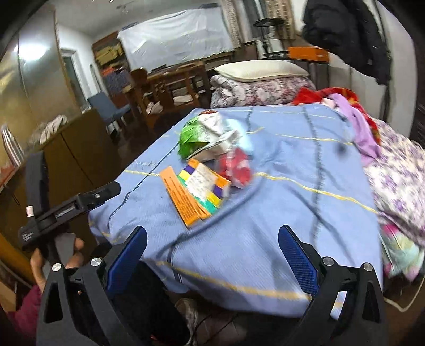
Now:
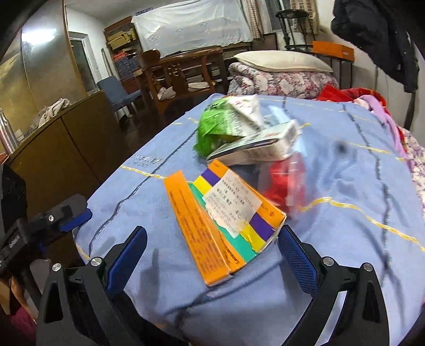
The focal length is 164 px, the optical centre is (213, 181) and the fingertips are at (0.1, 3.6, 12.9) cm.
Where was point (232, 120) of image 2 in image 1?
[202, 131]
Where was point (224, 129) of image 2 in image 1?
[196, 138]
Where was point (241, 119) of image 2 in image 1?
[208, 130]
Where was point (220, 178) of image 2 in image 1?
[195, 169]
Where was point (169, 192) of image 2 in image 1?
[163, 178]
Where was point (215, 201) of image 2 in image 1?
[192, 183]
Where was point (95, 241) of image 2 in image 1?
[110, 220]
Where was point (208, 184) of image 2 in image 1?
[188, 174]
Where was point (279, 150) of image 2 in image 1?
[223, 147]
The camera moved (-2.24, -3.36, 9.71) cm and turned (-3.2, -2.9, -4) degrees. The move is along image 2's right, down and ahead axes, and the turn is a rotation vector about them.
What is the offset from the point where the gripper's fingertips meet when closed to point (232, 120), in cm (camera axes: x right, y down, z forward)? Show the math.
Match in image 1: (202, 131)
Lens distortion: too large to triangulate
Estimated depth: about 18.9 cm
Right of the camera: about 2.4 cm
Down from the camera: about -7.5 cm
Offset = (right, down, depth) - fingertips = (2.4, -7.5, 18.9) - (0.1, 3.6, 12.9) = (2.3, -11.1, 6.0) cm
Is that point where the fingertips would close? no
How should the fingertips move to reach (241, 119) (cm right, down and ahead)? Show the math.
Match in image 1: (208, 130)
Lens distortion: too large to triangulate
Estimated depth: about 18.8 cm
Right of the camera: about 3.5 cm
Down from the camera: about -7.5 cm
Offset = (right, down, depth) - fingertips = (3.5, -7.5, 18.8) - (0.1, 3.6, 12.9) = (3.4, -11.1, 5.9) cm
Is that point where the fingertips would close? no
